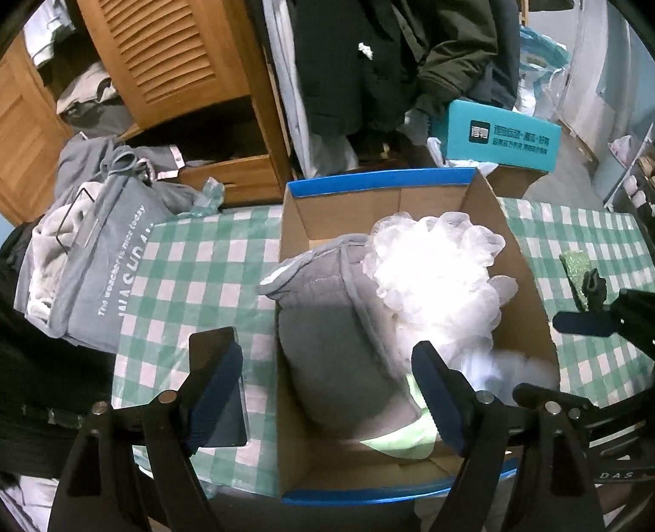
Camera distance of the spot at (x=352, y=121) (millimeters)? 492
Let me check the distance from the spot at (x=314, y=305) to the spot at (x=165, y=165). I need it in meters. 0.835
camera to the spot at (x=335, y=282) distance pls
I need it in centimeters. 18.1
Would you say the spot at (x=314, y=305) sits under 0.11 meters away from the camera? No
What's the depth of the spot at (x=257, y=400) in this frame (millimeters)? 272
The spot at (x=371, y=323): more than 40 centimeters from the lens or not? No
